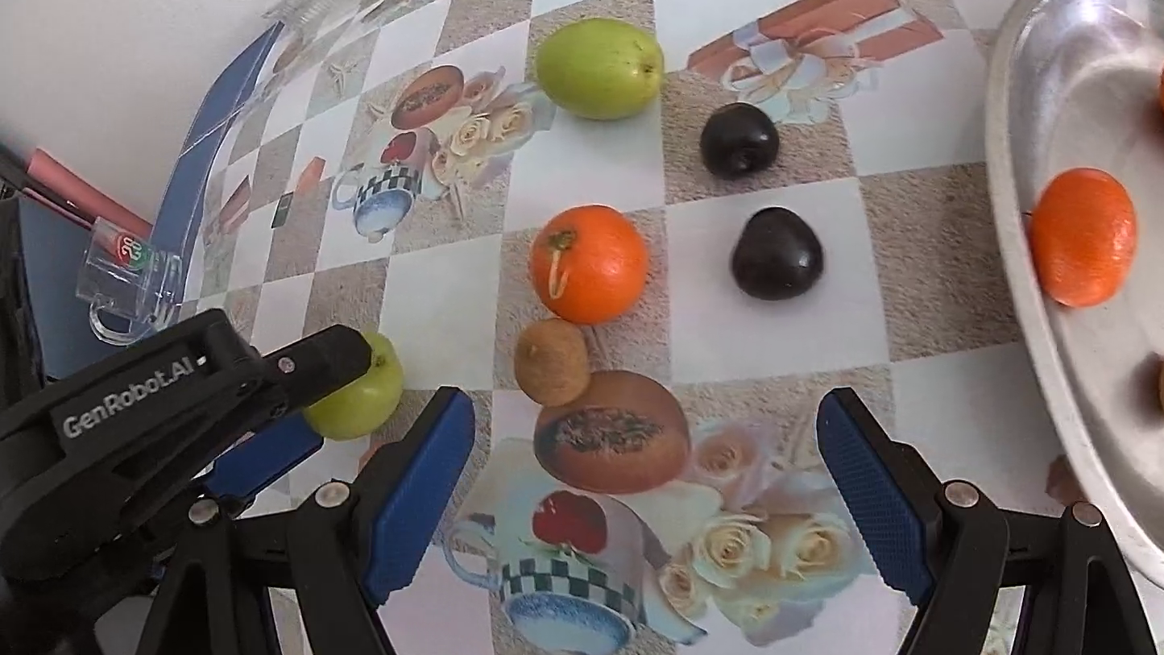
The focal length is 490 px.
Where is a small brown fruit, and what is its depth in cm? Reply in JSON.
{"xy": [553, 362], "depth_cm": 14.0}
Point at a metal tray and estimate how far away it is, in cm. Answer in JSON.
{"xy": [1000, 159], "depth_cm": 10.4}
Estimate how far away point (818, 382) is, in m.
0.133
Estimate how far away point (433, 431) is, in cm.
9.1
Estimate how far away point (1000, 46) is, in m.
0.113
